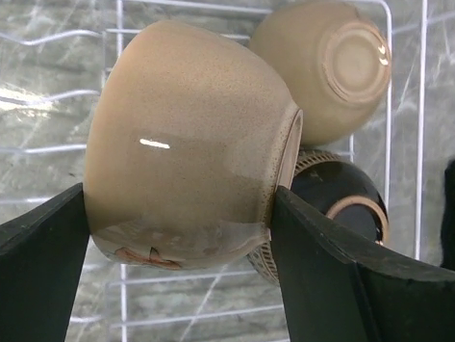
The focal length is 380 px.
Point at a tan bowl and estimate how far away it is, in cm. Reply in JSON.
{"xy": [195, 131], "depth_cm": 12.7}
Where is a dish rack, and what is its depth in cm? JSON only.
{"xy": [9, 17], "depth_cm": 26.6}
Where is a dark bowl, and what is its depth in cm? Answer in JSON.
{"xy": [327, 181], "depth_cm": 25.1}
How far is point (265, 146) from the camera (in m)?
0.13
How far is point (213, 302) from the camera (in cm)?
31.4
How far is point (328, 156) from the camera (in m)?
0.27
